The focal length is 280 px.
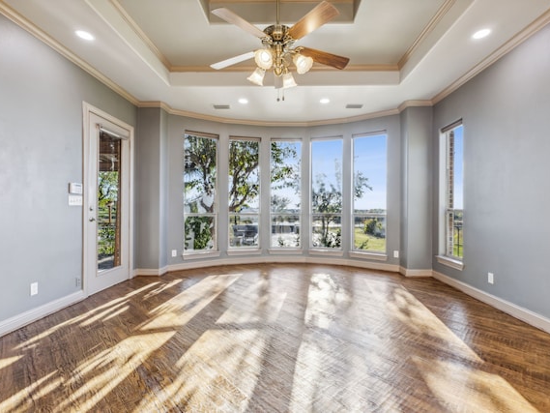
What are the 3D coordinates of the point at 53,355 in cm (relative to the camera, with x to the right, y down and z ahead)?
(-170, 114, 221)

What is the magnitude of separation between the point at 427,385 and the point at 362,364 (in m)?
0.42

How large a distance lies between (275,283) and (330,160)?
2820 mm

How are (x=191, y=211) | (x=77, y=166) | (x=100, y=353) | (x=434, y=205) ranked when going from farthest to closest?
(x=191, y=211), (x=434, y=205), (x=77, y=166), (x=100, y=353)

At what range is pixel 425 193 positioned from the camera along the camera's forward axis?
460cm

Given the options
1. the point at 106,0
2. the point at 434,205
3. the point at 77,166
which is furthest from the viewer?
the point at 434,205

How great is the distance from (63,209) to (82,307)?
112 centimetres

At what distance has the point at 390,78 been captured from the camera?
3937 mm

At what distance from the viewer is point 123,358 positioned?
85.0 inches

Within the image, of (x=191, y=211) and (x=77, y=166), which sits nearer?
(x=77, y=166)

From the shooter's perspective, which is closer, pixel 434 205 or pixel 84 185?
pixel 84 185

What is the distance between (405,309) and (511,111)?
7.96 ft

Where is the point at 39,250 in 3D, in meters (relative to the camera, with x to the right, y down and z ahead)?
(-2.37, 0.45, 2.90)

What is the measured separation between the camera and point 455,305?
326 centimetres

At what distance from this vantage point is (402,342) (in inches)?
92.5

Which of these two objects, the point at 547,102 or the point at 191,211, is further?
the point at 191,211

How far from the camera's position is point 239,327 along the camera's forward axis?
2677mm

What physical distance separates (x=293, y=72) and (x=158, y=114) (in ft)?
7.73

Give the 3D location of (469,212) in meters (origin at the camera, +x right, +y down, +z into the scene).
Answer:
(2.58, 0.08, 3.69)

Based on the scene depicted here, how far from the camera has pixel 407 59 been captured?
3647 millimetres

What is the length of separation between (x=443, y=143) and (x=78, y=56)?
5.06m

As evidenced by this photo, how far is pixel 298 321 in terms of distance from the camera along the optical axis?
2796mm

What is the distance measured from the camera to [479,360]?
81.4 inches
